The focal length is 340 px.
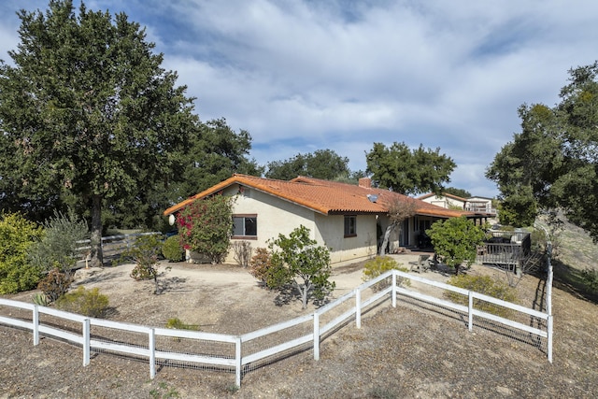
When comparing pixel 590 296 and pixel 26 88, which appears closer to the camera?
pixel 26 88

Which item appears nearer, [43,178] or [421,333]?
[421,333]

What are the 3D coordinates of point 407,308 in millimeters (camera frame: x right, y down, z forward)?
(3068, 3081, 9641)

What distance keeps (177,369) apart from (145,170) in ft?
47.1

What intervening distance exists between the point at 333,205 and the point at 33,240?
12.1 m

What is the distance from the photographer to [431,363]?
685 centimetres

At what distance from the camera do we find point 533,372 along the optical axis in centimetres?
704

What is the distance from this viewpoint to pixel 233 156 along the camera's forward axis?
47.8m

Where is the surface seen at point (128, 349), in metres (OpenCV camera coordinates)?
(-3.05, 2.67, 6.11)

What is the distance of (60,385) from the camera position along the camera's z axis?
5.74m

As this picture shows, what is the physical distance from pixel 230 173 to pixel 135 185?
24.0 meters

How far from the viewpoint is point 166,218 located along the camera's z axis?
38.8 m

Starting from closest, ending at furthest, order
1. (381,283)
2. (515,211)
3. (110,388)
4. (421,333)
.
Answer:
(110,388) → (421,333) → (381,283) → (515,211)

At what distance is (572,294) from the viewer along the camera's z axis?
1731 centimetres

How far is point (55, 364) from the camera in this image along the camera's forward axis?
21.3ft

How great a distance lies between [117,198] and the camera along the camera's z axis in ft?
62.1

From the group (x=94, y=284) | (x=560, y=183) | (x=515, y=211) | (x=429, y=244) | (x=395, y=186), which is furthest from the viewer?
(x=395, y=186)

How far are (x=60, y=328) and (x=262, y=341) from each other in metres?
5.01

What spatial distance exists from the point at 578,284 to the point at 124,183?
2683cm

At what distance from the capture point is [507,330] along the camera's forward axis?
29.1 feet

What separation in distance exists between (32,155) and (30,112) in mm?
1805

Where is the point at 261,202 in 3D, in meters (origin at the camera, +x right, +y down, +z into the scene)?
(-1.83, 0.14, 16.58)

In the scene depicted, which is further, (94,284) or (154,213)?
(154,213)
